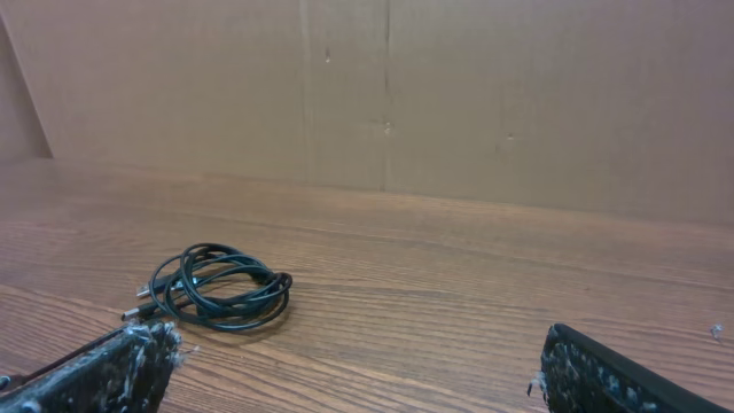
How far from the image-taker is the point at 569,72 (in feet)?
1.657

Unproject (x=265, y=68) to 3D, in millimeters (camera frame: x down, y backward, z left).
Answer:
(-232, -633, 168)

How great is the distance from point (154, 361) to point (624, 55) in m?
0.599

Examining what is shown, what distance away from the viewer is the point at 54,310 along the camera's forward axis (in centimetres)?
38.6

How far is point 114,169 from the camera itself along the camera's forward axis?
2.638 ft

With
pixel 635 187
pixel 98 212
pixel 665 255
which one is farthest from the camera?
pixel 98 212

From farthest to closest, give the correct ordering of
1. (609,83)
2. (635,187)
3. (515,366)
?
(635,187) > (609,83) > (515,366)

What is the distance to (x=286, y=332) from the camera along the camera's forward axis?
35.2cm

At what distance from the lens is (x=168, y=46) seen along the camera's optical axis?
67.2 cm

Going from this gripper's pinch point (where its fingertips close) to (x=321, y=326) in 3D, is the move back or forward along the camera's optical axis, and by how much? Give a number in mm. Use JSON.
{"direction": "forward", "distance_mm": 263}

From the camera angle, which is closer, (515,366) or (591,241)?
(515,366)

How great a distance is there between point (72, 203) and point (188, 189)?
188mm

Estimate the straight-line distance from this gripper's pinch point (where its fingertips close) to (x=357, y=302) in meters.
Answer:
0.301

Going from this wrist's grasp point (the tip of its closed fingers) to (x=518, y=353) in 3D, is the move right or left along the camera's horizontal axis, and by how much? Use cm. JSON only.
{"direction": "right", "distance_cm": 13.5}

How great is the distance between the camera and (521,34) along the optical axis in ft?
1.656

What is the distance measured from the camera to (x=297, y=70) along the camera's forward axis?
0.617 metres

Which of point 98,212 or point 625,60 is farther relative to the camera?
point 98,212

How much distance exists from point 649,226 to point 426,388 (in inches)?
17.24

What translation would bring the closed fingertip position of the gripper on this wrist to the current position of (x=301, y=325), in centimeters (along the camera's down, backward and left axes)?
(8.2, -26.5, 6.1)

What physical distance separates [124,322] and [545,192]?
0.576 m

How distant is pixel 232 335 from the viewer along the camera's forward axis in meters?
0.349

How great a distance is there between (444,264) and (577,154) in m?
0.275

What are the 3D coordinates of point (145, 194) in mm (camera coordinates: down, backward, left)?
(-18, -670, 396)

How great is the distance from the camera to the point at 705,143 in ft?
1.611

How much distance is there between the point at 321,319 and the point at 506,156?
0.380 m

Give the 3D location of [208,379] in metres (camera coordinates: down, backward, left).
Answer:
(0.144, -0.305, 0.129)

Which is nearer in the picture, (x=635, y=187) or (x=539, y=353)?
(x=539, y=353)
